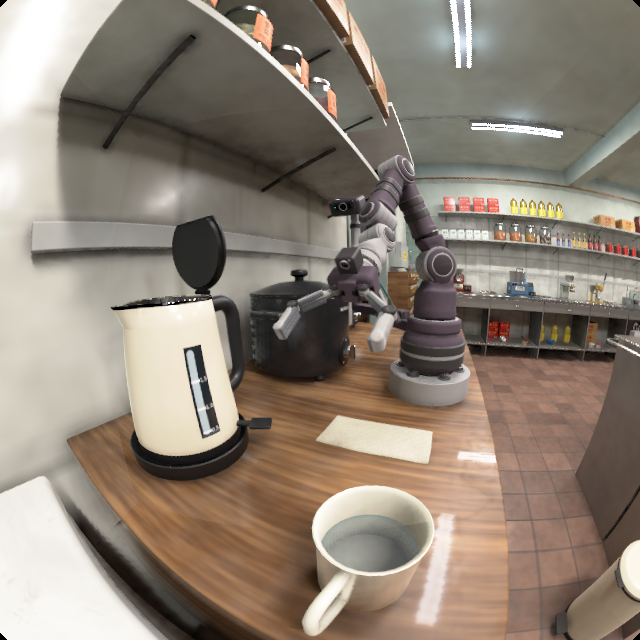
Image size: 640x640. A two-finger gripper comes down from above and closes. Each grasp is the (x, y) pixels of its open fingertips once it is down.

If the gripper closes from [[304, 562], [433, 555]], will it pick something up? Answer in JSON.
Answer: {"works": true}

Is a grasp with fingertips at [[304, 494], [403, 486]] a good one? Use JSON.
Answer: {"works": false, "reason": "misses"}

